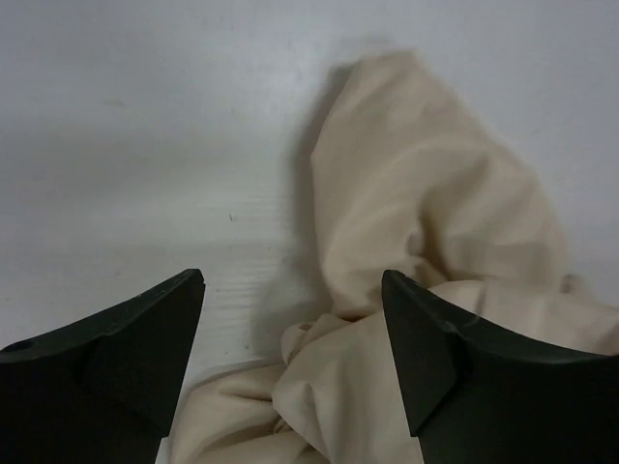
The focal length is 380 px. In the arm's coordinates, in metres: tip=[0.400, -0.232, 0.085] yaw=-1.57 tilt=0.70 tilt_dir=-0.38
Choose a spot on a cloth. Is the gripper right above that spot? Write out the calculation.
Cloth: pixel (422, 197)
Going straight down, the gripper lands at: (266, 238)
Gap right in the image ≈ 0.088 m
Gap up in the image ≈ 0.020 m
Image right, in the arm's axes = (cos(yaw), sin(yaw)) = (cos(-1.57), sin(-1.57)) = (0.001, -1.000)
Image up, in the arm's axes = (-sin(yaw), cos(yaw)) = (1.000, 0.001)
Move = gap right × image right + gap up × image up = 0.088 × (0.001, -1.000) + 0.020 × (1.000, 0.001) = (0.020, -0.088) m
Goal = tip + move = (0.400, -0.232) + (0.020, -0.088) = (0.420, -0.320) m
Length of the move = √(0.020² + (-0.088)²) = 0.090 m
Lined up (within 0.02 m)? 0.090 ≥ 0.02, so no
